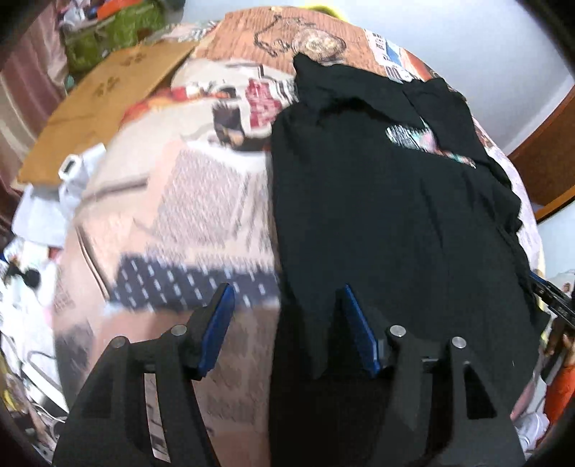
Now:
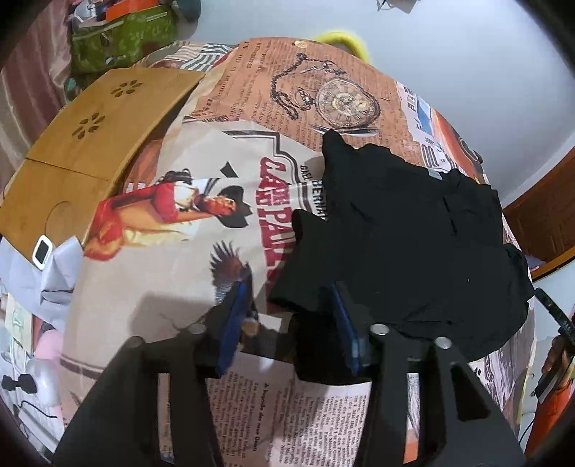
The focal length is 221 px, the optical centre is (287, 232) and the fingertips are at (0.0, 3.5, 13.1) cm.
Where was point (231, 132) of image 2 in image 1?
[225, 65]
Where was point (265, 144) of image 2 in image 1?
[251, 70]
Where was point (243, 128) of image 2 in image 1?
[234, 62]
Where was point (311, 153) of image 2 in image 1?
[289, 76]
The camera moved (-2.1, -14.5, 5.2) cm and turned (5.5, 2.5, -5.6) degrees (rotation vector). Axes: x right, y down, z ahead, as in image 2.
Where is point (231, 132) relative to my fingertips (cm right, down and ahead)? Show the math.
Match in image 1: (225, 65)
Lens distortion: too large to triangulate
Estimated depth ≈ 27.7 cm
Right of the camera ≈ -7.9 cm
Down from the camera ≈ -13.8 cm
Offset = (right, down, depth) - fingertips = (-7.9, -13.8, 27.7) - (0.0, 3.5, 13.1) = (-7.9, -17.3, 14.6) cm
Between the fingers? no
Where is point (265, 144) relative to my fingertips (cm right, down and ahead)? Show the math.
Match in image 1: (251, 70)
Lens distortion: too large to triangulate
Estimated depth ≈ 29.7 cm
Right of the camera ≈ -3.2 cm
Down from the camera ≈ -12.6 cm
Offset = (right, down, depth) - fingertips = (-3.2, -12.6, 29.7) - (0.0, 3.5, 13.1) = (-3.2, -16.1, 16.6) cm
Between the fingers? no
